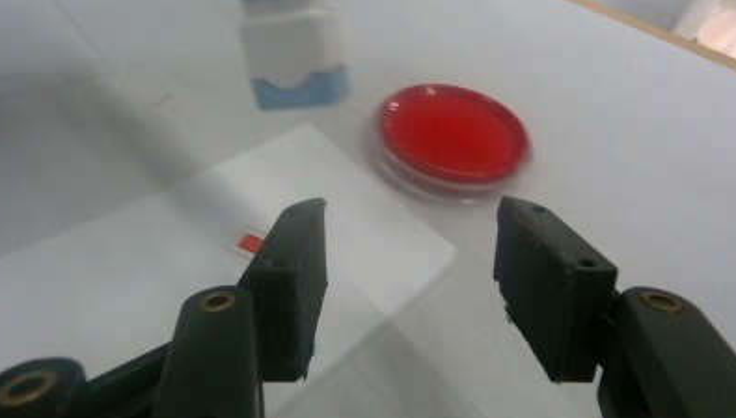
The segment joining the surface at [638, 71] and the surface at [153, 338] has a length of 14 inches.
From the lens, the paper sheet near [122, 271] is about 6 inches away.
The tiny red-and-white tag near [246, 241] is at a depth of 6 inches.
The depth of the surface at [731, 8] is 92 inches.
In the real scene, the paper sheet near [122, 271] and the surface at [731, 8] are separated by 131 inches, point to point.
